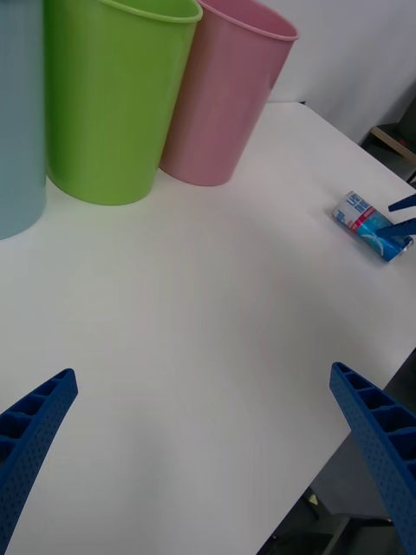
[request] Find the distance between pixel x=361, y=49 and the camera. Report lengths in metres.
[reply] 0.909
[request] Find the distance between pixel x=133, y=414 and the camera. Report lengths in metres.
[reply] 0.290
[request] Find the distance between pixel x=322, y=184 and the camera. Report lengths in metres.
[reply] 0.671
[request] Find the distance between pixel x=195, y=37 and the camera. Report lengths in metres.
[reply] 0.377
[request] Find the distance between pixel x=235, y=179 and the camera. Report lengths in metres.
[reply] 0.575
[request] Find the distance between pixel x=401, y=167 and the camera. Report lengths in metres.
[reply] 1.464
